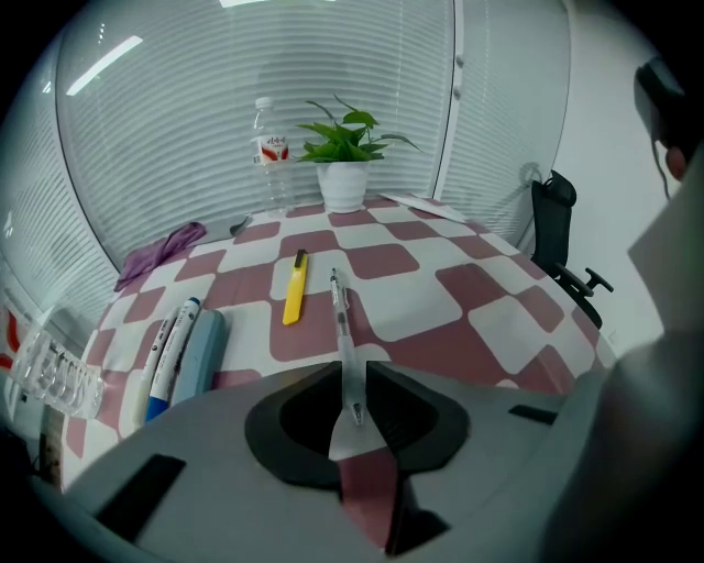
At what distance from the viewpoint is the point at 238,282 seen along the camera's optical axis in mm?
180

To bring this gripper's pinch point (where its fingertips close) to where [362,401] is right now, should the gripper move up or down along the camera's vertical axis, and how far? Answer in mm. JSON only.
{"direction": "down", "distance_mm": 34}

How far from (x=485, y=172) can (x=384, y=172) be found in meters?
0.48

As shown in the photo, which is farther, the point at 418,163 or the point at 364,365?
the point at 418,163

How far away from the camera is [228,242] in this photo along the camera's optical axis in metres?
0.26

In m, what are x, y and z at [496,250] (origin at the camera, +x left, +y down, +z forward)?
(-0.254, -0.053, 0.236)

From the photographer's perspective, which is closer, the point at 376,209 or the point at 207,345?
the point at 207,345

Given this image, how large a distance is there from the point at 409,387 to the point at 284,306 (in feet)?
0.43

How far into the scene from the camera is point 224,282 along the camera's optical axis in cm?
18.0

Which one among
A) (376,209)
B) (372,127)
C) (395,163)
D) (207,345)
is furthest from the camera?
(395,163)

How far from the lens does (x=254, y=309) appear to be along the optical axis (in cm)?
15.1

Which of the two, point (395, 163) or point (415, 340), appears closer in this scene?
point (415, 340)

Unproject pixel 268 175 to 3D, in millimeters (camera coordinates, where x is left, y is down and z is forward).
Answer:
(156, -197, 260)

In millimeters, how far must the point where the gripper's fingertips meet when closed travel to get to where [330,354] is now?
27

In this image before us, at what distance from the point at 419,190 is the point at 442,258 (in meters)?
0.41

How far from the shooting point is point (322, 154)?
23.0 centimetres

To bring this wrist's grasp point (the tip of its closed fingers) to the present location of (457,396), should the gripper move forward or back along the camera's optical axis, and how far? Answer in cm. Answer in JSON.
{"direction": "back", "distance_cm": 5.6}

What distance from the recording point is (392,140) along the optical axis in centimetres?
36.7

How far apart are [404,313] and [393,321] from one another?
0.01m

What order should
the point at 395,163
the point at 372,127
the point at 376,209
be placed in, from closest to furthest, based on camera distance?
the point at 372,127 < the point at 376,209 < the point at 395,163

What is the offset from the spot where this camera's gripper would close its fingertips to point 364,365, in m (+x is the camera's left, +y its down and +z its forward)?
(-0.002, 0.016, 0.015)

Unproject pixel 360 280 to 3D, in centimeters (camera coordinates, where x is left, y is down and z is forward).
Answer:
(-0.8, 0.1, 18.0)

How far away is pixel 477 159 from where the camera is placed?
1.488 feet

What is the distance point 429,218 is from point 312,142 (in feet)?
1.06

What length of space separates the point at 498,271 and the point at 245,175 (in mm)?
540

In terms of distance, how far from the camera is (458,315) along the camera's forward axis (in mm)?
145

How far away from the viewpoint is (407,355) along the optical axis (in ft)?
0.39
